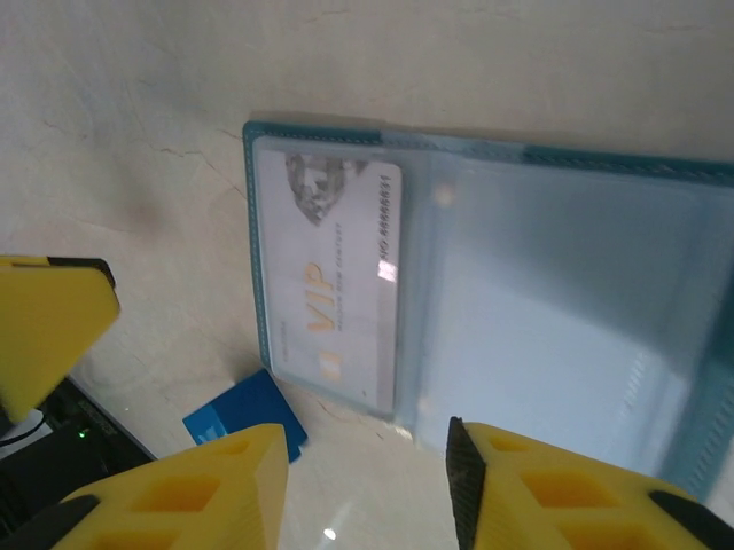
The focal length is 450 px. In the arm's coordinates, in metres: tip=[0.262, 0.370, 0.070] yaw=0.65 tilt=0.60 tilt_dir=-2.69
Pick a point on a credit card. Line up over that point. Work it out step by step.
Credit card: pixel (333, 292)
Going straight down, the gripper lands at: (461, 348)
Gap right in the picture ≈ -0.046 m
Gap up in the picture ≈ 0.007 m
Picture right, in the arm's axes = (cos(yaw), sin(yaw)) = (cos(0.65), sin(0.65)) = (0.796, 0.605)
Picture up, in the arm's axes = (-sin(yaw), cos(yaw)) = (-0.605, 0.796)
Move = gap right × picture right + gap up × picture up = -0.046 × (0.796, 0.605) + 0.007 × (-0.605, 0.796) = (-0.041, -0.022) m
New position = tip + move = (0.262, 0.370) + (-0.041, -0.022) = (0.221, 0.348) m
Length of the move = √((-0.041)² + (-0.022)²) = 0.047 m
Lined up before moving (within 0.02 m)? 0.047 ≥ 0.02, so no
